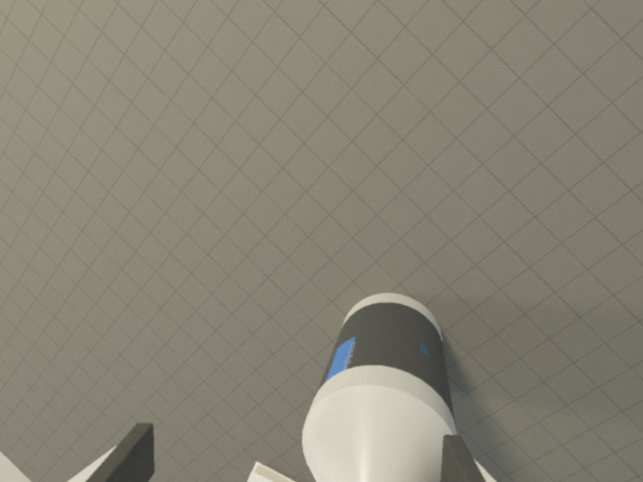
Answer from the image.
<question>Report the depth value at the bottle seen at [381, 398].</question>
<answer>14.8 cm</answer>
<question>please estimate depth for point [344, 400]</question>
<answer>15.3 cm</answer>
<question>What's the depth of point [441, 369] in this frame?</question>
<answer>18.8 cm</answer>
